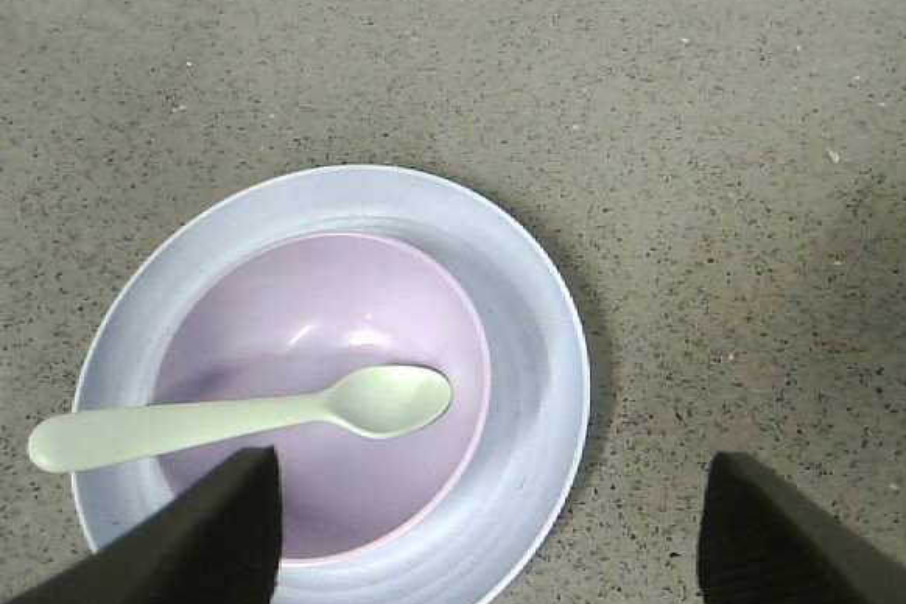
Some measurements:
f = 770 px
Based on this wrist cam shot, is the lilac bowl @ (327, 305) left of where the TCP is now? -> Yep.
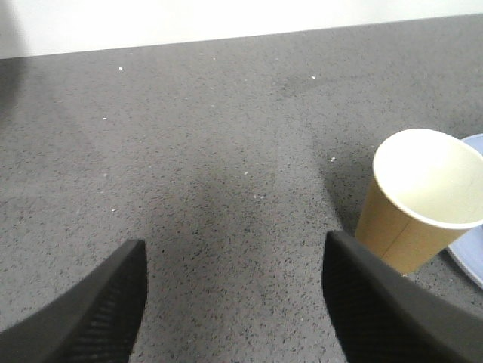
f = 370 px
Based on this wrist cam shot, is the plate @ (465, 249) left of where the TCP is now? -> Nope.
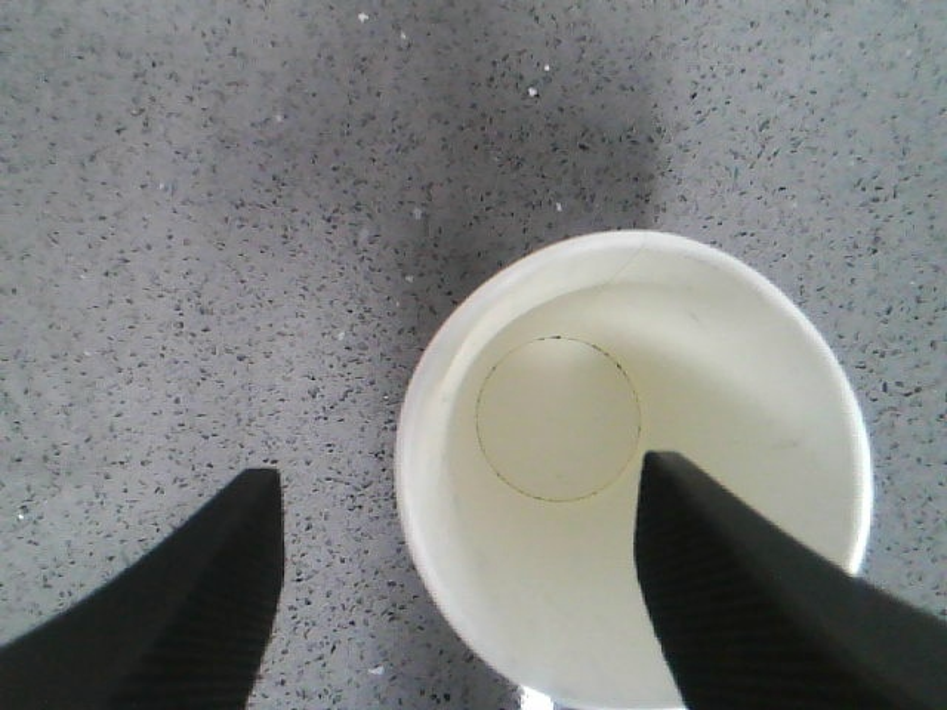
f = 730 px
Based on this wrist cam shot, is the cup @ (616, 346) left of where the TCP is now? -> Nope.
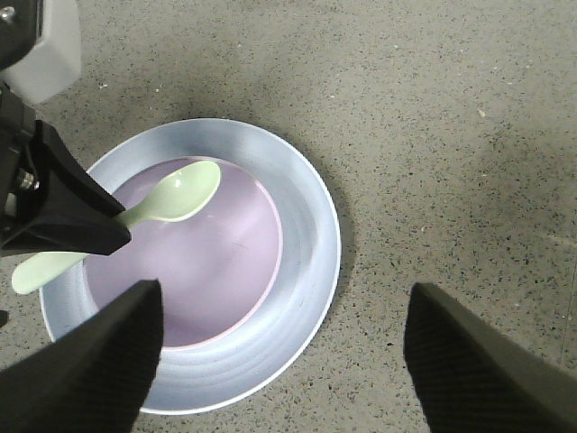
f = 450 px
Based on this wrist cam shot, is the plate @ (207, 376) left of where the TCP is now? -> Yep.
